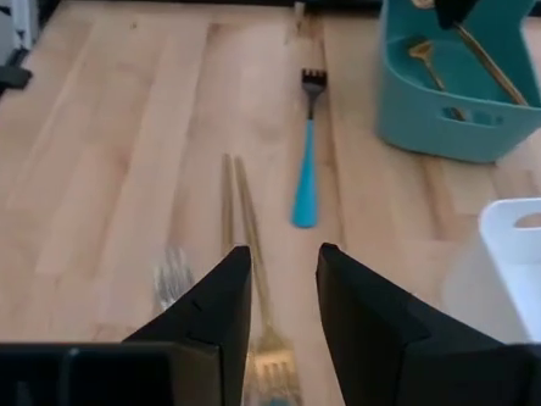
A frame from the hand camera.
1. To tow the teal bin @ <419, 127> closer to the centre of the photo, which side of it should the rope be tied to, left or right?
left
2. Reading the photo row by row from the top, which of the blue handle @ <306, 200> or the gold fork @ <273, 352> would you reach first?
the blue handle
